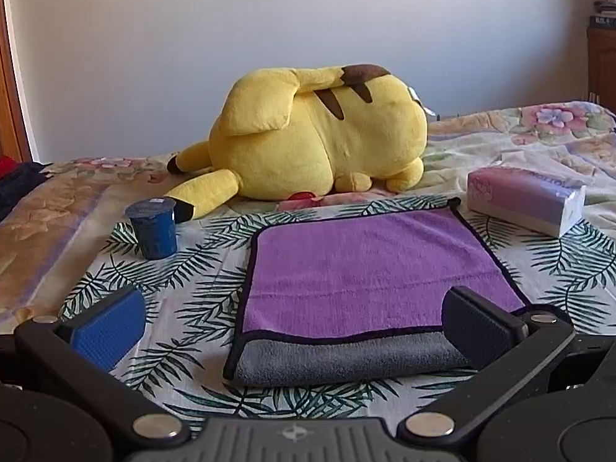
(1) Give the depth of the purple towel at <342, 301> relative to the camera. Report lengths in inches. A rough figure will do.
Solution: Around 18 in.
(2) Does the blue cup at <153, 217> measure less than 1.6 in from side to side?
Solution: No.
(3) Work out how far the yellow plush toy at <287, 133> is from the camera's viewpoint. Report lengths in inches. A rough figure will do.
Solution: Around 30 in.
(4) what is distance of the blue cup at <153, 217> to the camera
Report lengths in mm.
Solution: Around 561 mm.
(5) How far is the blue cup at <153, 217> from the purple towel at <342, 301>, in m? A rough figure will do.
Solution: Around 0.26 m.
